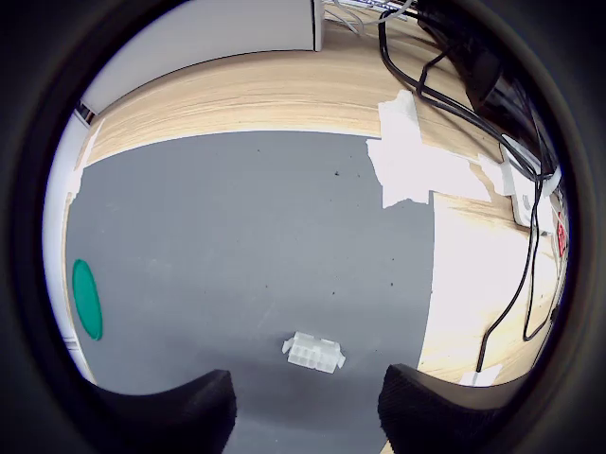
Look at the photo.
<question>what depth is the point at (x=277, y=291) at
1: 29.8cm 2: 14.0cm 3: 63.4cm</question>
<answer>2</answer>
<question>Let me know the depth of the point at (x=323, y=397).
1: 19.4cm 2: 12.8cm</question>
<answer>2</answer>
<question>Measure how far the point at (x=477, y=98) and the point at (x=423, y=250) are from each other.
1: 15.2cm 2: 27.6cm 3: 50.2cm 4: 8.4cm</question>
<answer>1</answer>
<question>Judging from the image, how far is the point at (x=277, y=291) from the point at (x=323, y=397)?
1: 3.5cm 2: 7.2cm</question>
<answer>2</answer>
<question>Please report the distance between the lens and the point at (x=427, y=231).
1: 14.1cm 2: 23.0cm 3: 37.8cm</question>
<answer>1</answer>
